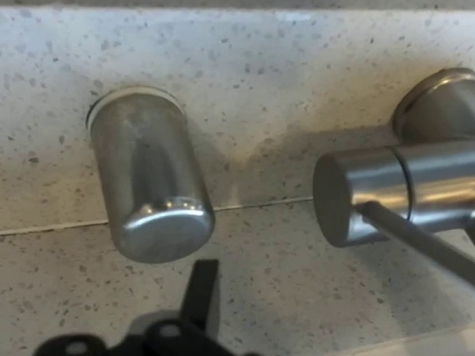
Of the knob seen at (368, 192) and the lever seen at (428, 248), which is a longer way from the camera?
Ranking the knob seen at (368, 192) and the lever seen at (428, 248) by depth, the farther comes out as the knob.
Tell me how wide the cap seen at (151, 181) is.
The real width of the cap seen at (151, 181) is roughly 0.041m.
How far does the cap seen at (151, 181) extend at its longest?
In the real world, the longest dimension of the cap seen at (151, 181) is about 0.078m.
Distance between the knob seen at (368, 192) and the cap seen at (151, 181) please
Straight-line distance, the knob seen at (368, 192) to the cap seen at (151, 181): 0.092m.
